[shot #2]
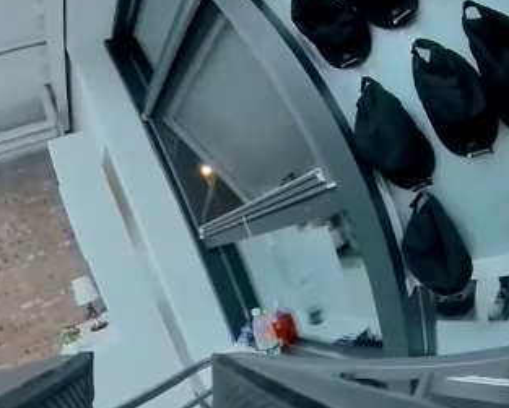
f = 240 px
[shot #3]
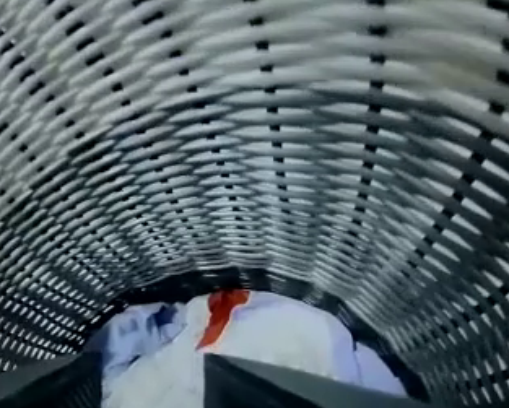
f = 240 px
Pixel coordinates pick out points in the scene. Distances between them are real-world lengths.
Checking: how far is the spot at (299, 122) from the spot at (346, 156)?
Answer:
2.7 cm
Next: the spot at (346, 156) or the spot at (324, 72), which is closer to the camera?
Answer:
The spot at (324, 72)
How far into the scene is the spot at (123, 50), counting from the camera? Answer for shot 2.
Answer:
142.3 cm
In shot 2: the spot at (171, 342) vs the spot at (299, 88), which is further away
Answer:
The spot at (171, 342)
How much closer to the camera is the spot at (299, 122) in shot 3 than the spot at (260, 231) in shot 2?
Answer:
86.1 cm
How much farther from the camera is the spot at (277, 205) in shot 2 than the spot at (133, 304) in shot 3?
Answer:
64.0 cm
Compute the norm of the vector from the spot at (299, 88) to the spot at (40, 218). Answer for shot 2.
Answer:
229.1 cm
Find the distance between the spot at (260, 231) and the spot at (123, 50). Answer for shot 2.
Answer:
153.5 cm
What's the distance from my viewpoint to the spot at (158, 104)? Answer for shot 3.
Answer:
12.5 cm
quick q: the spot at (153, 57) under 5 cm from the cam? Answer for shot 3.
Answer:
No
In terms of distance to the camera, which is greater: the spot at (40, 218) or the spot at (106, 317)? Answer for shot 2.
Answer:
The spot at (40, 218)
